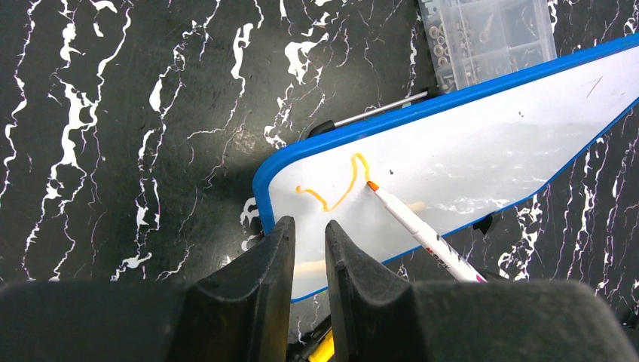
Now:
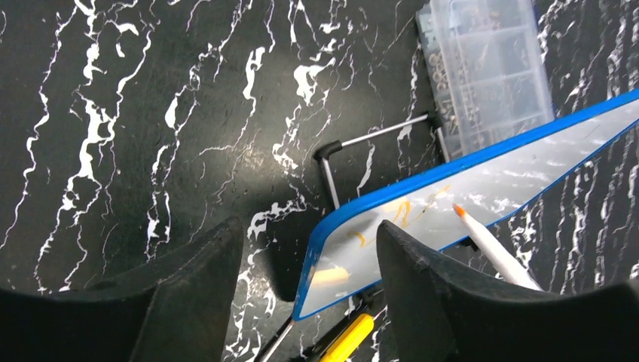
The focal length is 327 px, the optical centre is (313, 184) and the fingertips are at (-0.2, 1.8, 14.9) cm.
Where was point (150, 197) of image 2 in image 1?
[137, 183]
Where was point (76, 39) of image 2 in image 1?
[50, 18]
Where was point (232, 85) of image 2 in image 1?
[219, 64]
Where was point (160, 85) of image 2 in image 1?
[142, 66]
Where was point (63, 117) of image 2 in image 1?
[42, 102]
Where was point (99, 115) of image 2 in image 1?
[79, 99]
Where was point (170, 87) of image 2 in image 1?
[154, 68]
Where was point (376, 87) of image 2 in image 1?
[373, 63]
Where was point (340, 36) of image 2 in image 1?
[334, 9]
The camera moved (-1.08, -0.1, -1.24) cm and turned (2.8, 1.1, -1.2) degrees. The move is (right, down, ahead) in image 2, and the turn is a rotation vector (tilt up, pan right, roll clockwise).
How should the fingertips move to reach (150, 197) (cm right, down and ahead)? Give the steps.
In image 1: (137, 183)
Lens distortion: small
Without the rotation = (137, 183) rotated by (-2.8, -1.1, 1.2) degrees = (129, 195)
Shift in x = 129 − 150 = -21 px
Pixels from centre = 129 − 313 = -184 px
Depth = (focal length × move right − pixels from centre × move ahead) / shift = (327 × (-1.08) − (-184) × (-1.24)) / (-21) = (-353.16 − 228.16) / (-21) = -581.32 / (-21) = 27.7 cm
Right of the camera ≈ -14.0 cm
Down from the camera ≈ 1.1 cm
From the fingertips = (right, down, depth) − fingertips = (-14.0, 1.1, 27.7) − (-0.2, 1.8, 14.9) = (-13.8, -0.7, 12.8) cm
Would the fingertips close on that exact spot? no
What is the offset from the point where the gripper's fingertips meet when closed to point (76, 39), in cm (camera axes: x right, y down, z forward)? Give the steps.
In image 1: (50, 18)
Lens distortion: small
Without the rotation = (50, 18) rotated by (-2.8, -1.1, 1.2) degrees = (49, 30)
Shift in x = 49 − 76 = -27 px
Pixels from centre = 49 − 313 = -264 px
Depth = (focal length × move right − pixels from centre × move ahead) / shift = (327 × (-1.08) − (-264) × (-1.24)) / (-27) = (-353.16 − 327.36) / (-27) = -680.52 / (-27) = 25.2 cm
Right of the camera ≈ -18.6 cm
Down from the camera ≈ -11.3 cm
From the fingertips = (right, down, depth) − fingertips = (-18.6, -11.3, 25.2) − (-0.2, 1.8, 14.9) = (-18.4, -13.1, 10.3) cm
Would the fingertips close on that exact spot? no
